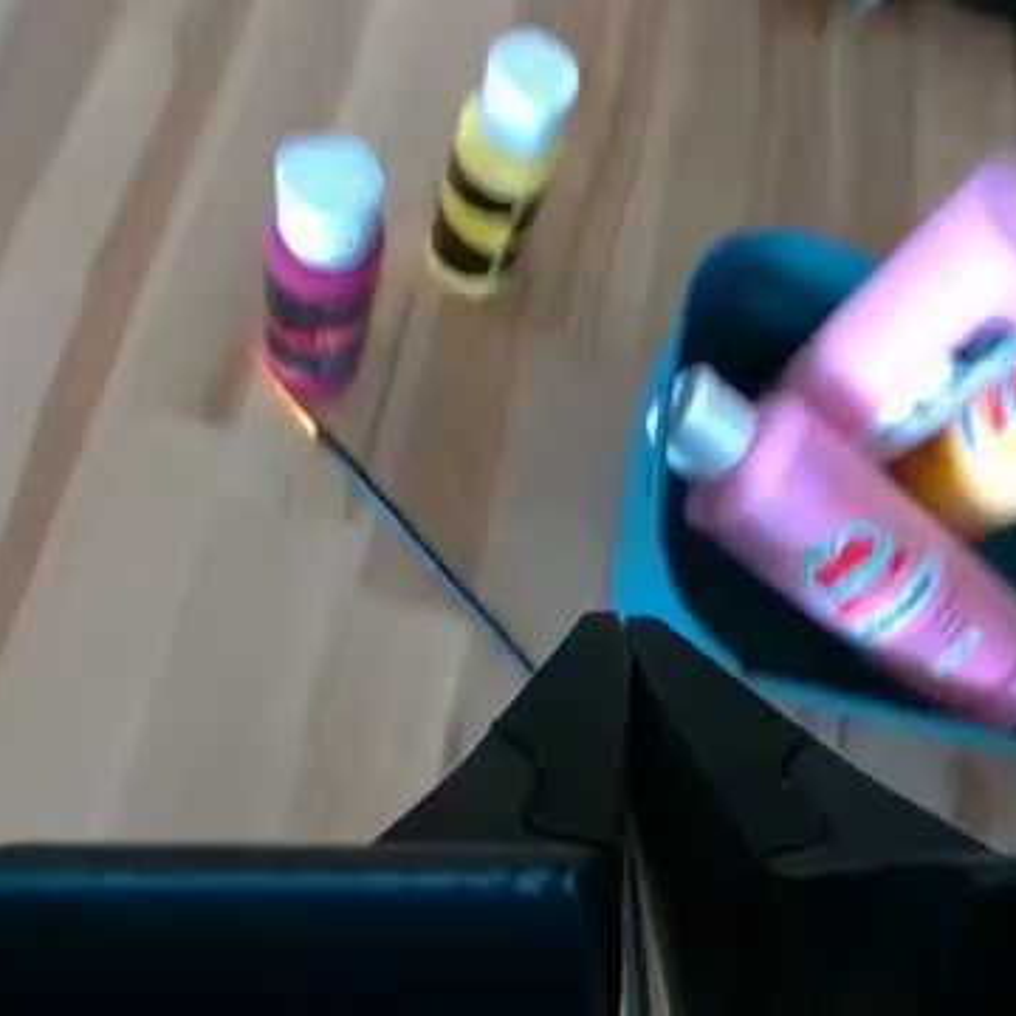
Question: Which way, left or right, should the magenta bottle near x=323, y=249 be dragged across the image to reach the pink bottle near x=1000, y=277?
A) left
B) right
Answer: B

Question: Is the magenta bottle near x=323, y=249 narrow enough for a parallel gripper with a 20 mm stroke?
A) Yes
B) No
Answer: B

